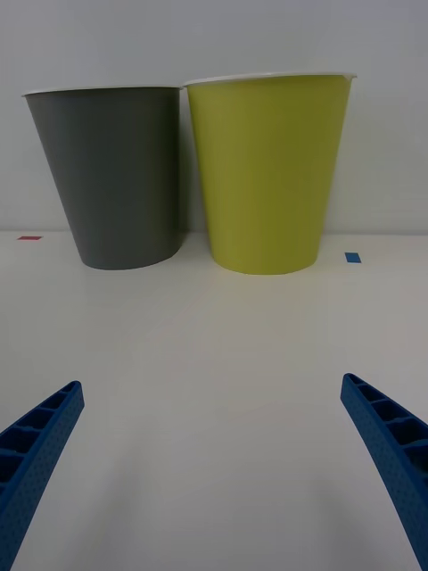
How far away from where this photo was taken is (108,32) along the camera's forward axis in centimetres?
48.8

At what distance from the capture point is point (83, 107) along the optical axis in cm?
38.3

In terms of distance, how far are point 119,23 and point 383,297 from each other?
50.6 centimetres

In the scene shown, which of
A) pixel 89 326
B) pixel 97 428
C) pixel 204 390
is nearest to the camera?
pixel 97 428

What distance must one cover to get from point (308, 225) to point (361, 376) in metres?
0.22

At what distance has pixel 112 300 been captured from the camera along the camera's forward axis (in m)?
0.42

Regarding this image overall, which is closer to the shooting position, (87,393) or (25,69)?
(87,393)

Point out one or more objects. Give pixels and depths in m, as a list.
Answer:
- light green bin [265,169]: 0.397 m
- gray bin [111,169]: 0.426 m

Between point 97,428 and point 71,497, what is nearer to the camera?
point 71,497

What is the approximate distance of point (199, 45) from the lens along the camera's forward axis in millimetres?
483

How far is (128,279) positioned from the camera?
18.53 inches

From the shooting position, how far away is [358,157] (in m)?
0.53

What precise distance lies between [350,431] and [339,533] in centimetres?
7.0

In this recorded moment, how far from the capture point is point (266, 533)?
185 millimetres

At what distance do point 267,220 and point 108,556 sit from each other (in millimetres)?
353

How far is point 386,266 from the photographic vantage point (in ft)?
1.55

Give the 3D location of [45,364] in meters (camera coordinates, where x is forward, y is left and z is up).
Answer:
(0.318, 0.154, -0.072)

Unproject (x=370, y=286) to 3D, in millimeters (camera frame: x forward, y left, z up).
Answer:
(422, -191, -1)
